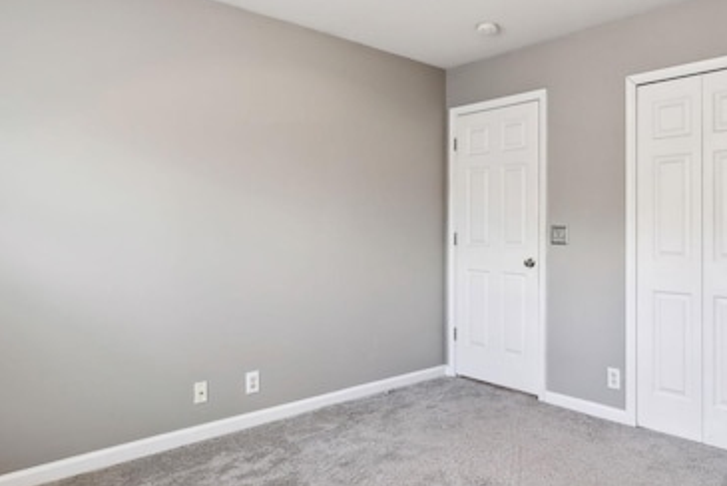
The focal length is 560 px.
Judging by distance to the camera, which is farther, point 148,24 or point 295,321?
point 295,321

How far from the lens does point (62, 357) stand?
2.79 m

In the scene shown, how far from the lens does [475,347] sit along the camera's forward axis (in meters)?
4.19

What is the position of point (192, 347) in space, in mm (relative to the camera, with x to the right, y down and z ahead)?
(-926, 572, 3174)

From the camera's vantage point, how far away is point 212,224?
3.22 meters

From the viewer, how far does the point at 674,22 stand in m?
3.00

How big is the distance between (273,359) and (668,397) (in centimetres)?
233

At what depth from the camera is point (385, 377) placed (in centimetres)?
402

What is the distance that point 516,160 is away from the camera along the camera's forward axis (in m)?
3.86

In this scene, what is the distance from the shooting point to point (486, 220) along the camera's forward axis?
4.08m

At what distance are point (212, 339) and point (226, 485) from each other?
85 centimetres

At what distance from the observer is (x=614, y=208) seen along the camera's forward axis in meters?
3.31

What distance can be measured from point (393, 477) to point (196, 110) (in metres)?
2.18

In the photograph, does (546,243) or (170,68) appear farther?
(546,243)

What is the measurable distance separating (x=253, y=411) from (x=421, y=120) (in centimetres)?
237

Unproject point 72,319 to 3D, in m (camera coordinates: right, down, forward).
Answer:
(-1.38, 0.37, 2.82)

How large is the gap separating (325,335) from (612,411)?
1861mm

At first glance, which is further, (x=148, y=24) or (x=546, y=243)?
(x=546, y=243)

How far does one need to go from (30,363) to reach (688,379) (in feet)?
11.0

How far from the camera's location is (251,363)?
339 centimetres

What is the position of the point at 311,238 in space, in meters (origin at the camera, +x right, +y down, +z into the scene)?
(-0.32, -0.03, 3.64)
